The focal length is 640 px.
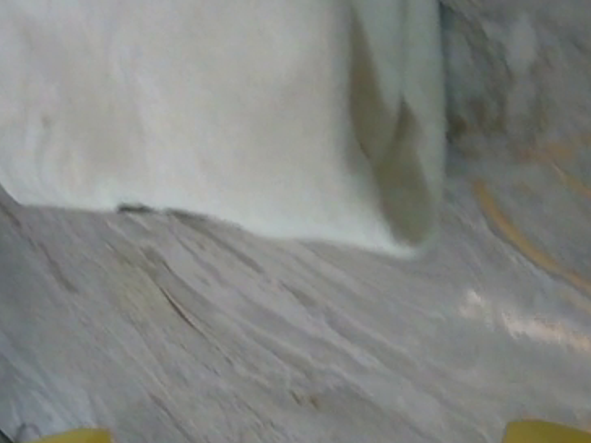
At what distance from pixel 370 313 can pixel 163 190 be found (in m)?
0.06

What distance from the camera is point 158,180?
0.15 metres

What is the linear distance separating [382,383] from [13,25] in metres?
0.16

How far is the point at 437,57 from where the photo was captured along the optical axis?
0.381ft

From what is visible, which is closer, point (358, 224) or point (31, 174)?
point (358, 224)

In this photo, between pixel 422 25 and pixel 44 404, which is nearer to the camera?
pixel 422 25

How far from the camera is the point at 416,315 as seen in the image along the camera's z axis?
14.1 cm

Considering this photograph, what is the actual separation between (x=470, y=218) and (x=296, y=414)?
92 mm

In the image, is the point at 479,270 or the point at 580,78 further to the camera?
the point at 479,270

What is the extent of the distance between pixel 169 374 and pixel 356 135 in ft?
0.53

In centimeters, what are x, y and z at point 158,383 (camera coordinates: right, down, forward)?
(-5.3, 6.3, 24.8)

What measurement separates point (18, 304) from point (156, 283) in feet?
0.53

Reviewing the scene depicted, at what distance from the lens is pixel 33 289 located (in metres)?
0.32

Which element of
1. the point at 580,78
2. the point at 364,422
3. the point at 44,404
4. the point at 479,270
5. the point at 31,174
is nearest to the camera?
the point at 580,78

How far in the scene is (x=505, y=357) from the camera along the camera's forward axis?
12.7 centimetres

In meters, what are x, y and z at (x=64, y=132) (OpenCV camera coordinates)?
(-0.071, -0.027, 0.193)

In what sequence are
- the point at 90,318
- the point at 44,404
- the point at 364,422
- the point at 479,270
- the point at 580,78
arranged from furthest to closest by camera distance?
the point at 44,404 > the point at 90,318 > the point at 364,422 > the point at 479,270 > the point at 580,78

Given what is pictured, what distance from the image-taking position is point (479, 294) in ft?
0.42

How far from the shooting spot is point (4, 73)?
0.724 feet

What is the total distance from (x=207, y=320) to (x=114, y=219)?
0.185ft

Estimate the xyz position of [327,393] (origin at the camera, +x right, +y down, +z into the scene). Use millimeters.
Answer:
(9, 47, 173)

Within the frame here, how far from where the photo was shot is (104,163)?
173mm

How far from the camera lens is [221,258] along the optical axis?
0.624 ft
